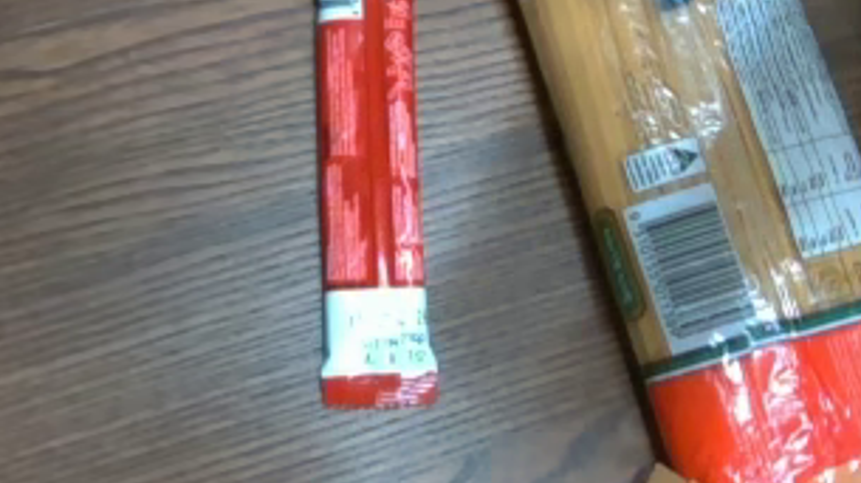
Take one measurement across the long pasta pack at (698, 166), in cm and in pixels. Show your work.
Real size ~ 7.8 cm
Opposite edges: (587, 207), (842, 114)
Size in the image = sqrt((842 - 587)**2 + (207 - 114)**2) = 271 px
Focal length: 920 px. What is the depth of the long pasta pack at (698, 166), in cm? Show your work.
Depth = focal length * real size / size in the image = 920 * 7.8 / 271 = 26.5 cm
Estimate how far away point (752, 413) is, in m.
0.253
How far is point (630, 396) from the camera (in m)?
0.279
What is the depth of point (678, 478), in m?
0.261
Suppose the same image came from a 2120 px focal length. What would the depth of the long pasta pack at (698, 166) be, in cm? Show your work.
Depth = focal length * real size / size in the image = 2120 * 7.8 / 271 = 61.0 cm
